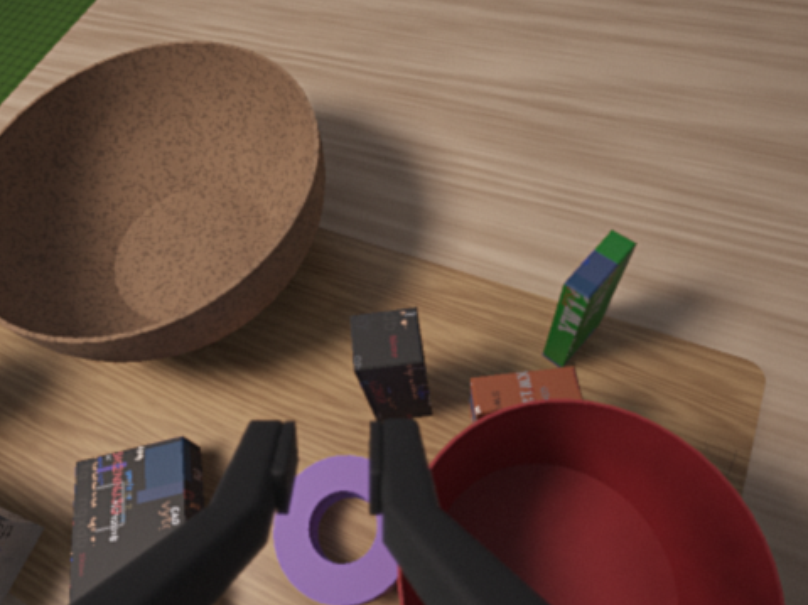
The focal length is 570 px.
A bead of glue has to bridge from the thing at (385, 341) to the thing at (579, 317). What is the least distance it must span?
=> ~6 cm.
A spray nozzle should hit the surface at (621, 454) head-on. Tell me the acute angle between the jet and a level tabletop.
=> ~3 degrees.
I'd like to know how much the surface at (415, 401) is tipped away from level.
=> ~90 degrees.
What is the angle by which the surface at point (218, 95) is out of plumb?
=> ~22 degrees.
